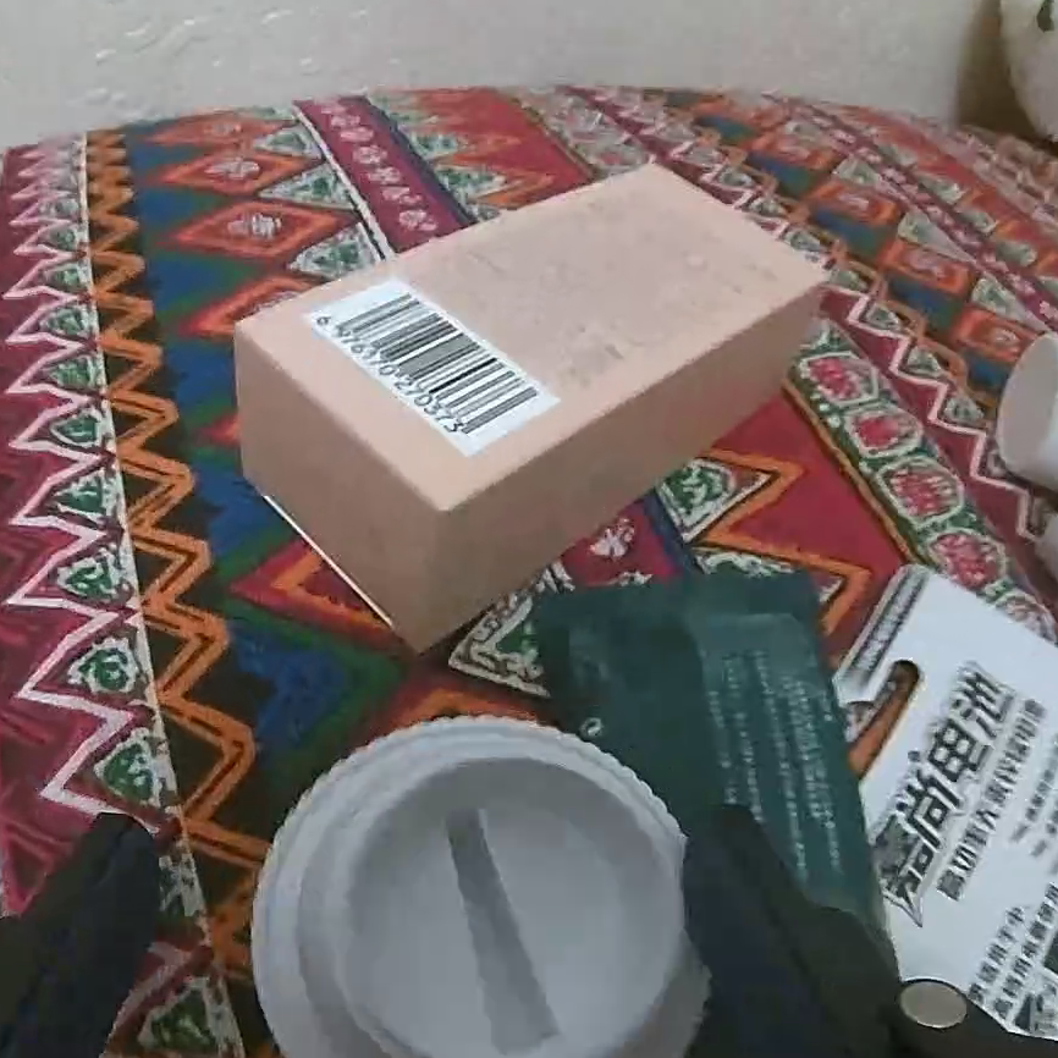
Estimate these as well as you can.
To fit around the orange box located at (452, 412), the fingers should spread 0.058 m.
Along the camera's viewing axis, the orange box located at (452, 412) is 0.129 m out.
